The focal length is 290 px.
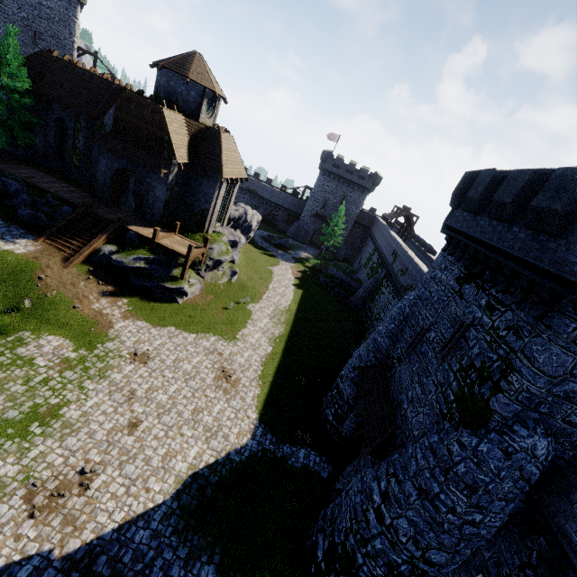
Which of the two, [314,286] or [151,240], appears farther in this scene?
[314,286]

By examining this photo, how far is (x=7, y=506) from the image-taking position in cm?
994

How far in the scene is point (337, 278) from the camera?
42.1m

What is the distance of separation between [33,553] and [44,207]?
21394 millimetres

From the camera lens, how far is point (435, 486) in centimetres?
898

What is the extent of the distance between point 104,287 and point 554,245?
2407 centimetres

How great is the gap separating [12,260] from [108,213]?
808 cm

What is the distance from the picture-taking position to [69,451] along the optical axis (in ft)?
39.4

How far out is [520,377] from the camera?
7.93m

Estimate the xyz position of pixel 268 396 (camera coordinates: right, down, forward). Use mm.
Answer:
(-1345, 7142, 19125)

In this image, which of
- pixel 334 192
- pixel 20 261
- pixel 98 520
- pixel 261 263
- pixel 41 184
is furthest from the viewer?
pixel 334 192

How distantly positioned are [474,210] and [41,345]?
22698mm

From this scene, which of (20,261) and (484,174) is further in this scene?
(20,261)

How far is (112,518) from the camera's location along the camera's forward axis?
35.3 feet

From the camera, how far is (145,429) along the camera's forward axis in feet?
45.9

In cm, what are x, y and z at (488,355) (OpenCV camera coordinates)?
(642, 216, 928)

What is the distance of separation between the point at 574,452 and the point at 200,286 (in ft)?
78.6

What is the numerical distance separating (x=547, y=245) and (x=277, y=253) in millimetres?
38510

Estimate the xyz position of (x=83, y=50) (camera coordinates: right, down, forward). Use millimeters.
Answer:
(-28104, -32675, 39531)

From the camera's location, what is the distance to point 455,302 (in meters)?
12.4

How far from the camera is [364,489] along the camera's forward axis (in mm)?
11375

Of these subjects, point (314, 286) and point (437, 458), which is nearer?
point (437, 458)

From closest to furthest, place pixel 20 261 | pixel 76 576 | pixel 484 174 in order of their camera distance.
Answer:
pixel 76 576 → pixel 484 174 → pixel 20 261
